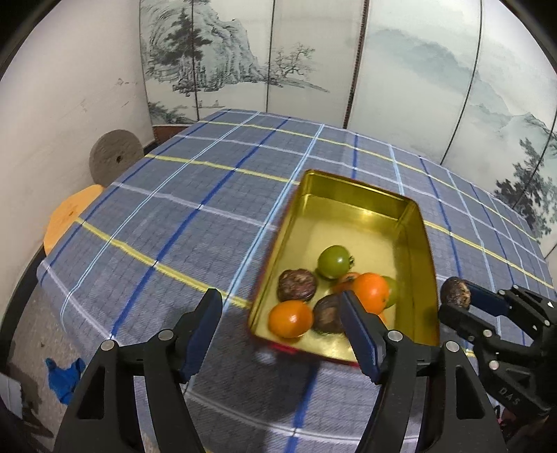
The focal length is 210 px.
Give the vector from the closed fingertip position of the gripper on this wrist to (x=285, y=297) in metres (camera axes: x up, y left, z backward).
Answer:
(-0.025, -0.006, -0.071)

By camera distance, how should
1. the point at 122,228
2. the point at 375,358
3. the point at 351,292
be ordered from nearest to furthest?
the point at 375,358
the point at 351,292
the point at 122,228

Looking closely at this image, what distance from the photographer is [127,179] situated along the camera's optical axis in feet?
1.120

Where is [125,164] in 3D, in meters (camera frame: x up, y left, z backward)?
(0.523, 1.128, -1.205)

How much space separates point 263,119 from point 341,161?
0.950 ft

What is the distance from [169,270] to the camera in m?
0.227

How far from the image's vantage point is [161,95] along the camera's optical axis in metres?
1.127

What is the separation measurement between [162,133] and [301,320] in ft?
5.894

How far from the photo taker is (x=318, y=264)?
22.7 centimetres

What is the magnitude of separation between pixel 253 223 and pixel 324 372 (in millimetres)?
200

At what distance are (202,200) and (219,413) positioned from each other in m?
0.281

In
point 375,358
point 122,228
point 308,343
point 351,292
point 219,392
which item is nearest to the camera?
point 375,358

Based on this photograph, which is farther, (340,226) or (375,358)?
(340,226)

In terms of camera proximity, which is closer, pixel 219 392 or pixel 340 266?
pixel 219 392

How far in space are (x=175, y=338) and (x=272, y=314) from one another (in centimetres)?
11.7

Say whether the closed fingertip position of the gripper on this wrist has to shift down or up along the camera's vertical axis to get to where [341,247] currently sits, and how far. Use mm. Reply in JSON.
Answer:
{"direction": "up", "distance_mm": 22}

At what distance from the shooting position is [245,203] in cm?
31.0

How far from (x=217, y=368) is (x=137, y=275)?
0.147 m

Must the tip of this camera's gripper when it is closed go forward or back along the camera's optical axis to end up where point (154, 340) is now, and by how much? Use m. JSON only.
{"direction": "back", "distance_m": 0.064}

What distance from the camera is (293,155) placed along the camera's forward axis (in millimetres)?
416

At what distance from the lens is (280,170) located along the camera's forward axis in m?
0.374

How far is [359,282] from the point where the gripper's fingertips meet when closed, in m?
0.075

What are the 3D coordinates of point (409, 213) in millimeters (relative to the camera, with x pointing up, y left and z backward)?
(34, -198, -279)

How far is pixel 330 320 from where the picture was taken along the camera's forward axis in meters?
0.179

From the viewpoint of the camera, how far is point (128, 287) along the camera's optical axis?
20.4cm

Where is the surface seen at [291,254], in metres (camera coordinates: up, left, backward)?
(-0.022, -0.015, -0.253)

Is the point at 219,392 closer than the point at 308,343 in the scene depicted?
Yes
